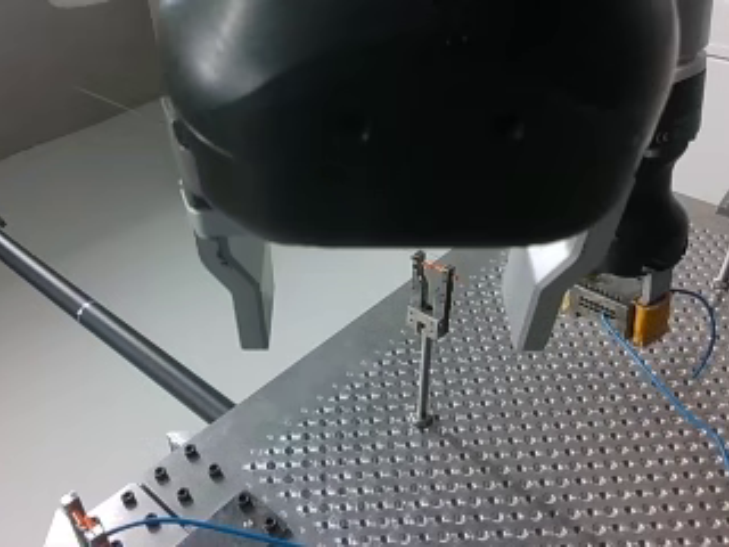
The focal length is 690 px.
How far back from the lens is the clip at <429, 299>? 52.0 cm
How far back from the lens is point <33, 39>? 212.5 cm
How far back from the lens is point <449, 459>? 56.3 cm
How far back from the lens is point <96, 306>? 75.8 cm
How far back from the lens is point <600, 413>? 60.7 cm
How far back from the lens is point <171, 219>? 212.8 cm
